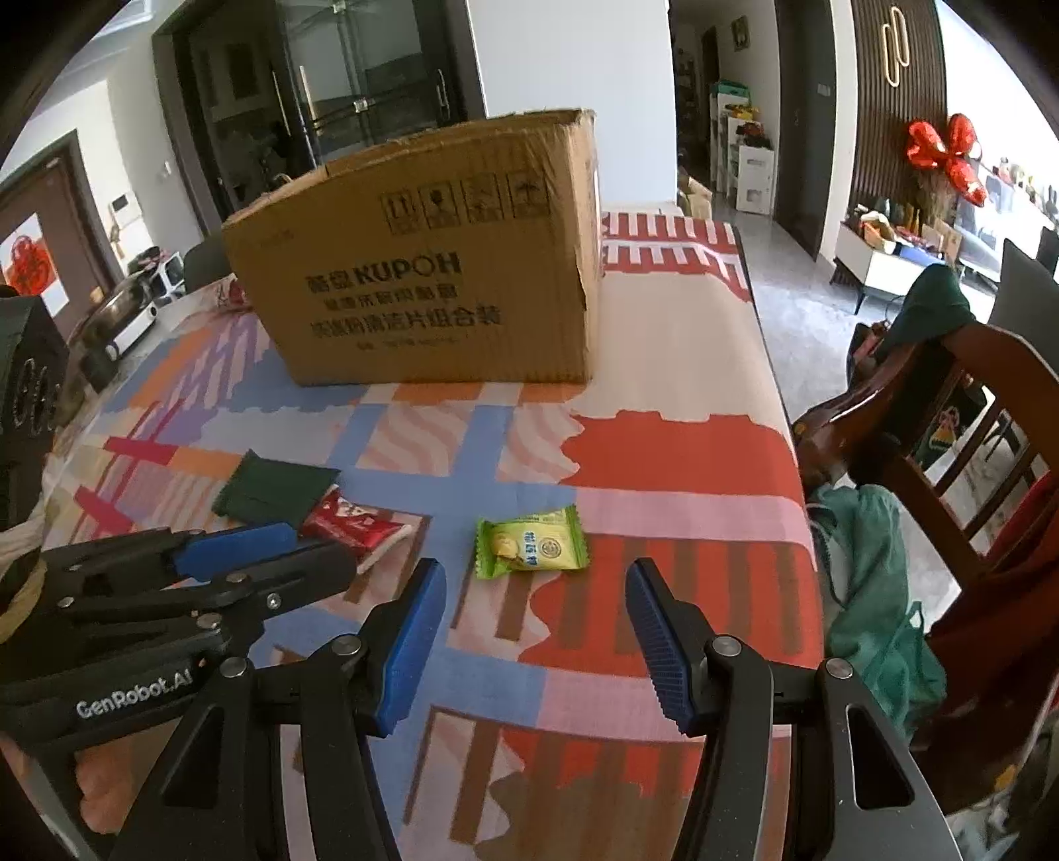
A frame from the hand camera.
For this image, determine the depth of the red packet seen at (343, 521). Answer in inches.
6.8 in

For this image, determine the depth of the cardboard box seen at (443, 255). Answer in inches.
7.1 in

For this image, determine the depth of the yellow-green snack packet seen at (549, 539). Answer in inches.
6.4 in

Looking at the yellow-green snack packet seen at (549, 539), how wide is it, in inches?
0.9 in

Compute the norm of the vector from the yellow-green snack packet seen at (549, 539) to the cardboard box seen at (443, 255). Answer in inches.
5.6 in

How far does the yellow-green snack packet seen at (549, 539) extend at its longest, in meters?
0.045 m

